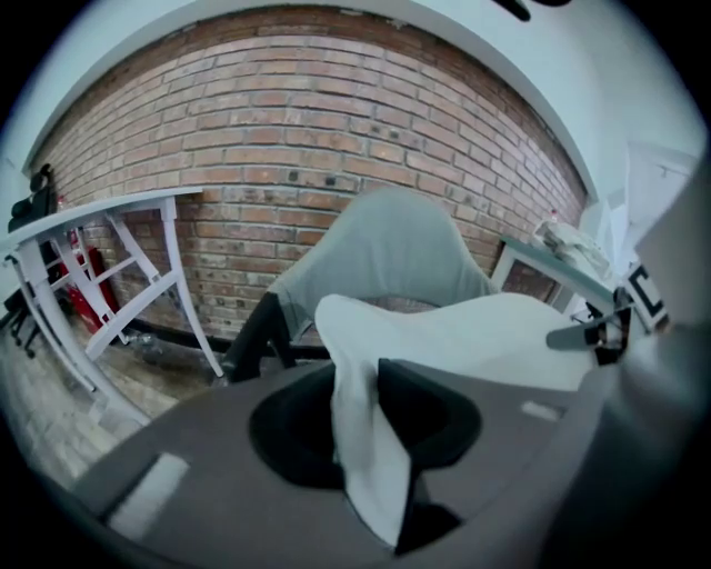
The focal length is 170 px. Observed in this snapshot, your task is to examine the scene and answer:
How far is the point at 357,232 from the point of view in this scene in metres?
0.34

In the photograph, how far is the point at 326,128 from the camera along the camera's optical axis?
0.38m

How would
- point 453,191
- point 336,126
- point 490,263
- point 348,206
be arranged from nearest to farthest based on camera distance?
point 348,206, point 336,126, point 453,191, point 490,263

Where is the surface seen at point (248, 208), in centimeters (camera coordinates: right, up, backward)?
(-33.7, 22.1, -44.0)

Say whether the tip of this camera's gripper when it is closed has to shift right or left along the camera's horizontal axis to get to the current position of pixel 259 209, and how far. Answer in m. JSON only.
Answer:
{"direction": "left", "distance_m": 0.309}

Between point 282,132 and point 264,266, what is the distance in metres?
0.42

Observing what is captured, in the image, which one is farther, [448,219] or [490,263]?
[490,263]

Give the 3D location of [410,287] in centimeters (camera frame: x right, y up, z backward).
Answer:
(13.6, -1.9, -42.0)

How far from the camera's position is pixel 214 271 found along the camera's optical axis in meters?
0.50

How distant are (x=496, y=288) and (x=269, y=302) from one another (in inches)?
18.02

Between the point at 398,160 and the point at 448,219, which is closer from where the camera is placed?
the point at 448,219

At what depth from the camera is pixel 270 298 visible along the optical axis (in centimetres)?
19.2

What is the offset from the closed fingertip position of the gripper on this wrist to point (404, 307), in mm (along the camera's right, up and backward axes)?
(202, -68, -614)

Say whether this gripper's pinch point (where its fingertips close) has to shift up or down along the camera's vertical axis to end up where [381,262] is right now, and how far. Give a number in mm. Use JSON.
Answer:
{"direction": "up", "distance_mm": 93}

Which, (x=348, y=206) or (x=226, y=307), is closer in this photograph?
(x=348, y=206)

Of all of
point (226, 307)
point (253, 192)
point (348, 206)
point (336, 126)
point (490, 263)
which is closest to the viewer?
point (348, 206)

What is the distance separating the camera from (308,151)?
400 mm

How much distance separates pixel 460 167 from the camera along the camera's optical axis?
0.48 meters

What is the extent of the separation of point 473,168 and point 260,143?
0.72 meters

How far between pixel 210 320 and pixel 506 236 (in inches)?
56.25

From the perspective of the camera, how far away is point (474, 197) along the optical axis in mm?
536

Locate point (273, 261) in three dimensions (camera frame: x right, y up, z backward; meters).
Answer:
(-0.284, 0.062, -0.532)

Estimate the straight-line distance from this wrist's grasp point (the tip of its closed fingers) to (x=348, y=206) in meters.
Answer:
0.30

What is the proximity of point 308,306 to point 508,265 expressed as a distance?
0.88 meters

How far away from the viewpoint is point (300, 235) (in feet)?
1.67

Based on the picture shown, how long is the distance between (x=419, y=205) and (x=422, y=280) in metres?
0.19

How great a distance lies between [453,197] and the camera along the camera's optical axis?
52.8 cm
